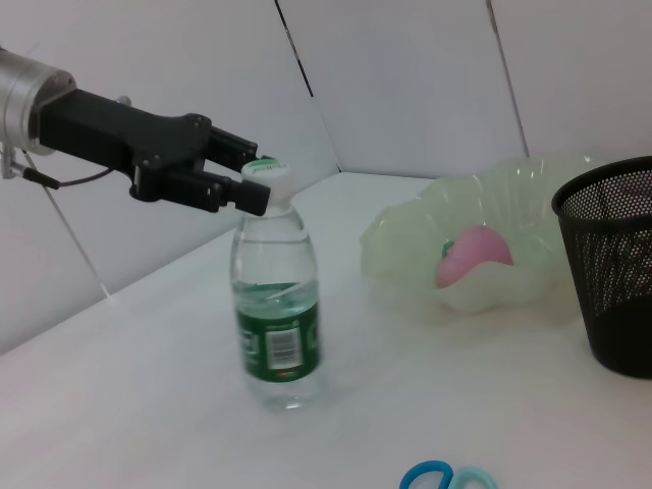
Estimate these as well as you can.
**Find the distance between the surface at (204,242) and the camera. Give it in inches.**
approx. 36 inches

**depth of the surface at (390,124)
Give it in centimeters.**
approx. 82 centimeters

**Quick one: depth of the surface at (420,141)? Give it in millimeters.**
approx. 786 millimeters

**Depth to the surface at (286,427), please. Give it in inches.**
approx. 17 inches

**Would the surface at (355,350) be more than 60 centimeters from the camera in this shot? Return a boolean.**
false

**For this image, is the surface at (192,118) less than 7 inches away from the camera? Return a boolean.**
false

